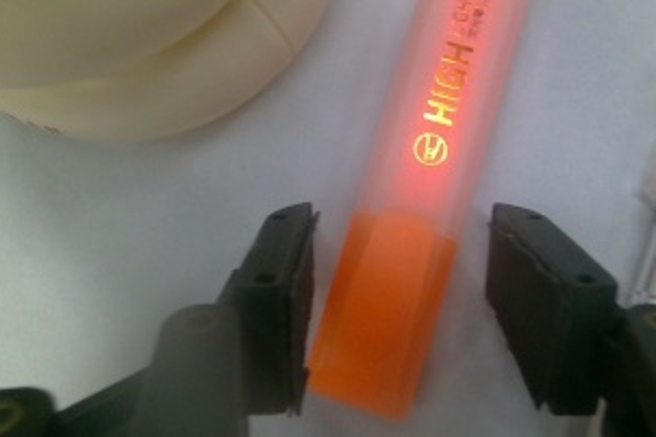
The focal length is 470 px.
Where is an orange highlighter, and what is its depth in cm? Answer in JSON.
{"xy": [368, 355], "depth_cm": 9.7}
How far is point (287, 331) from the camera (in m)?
0.07
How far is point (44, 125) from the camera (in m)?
0.10
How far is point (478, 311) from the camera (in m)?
0.11
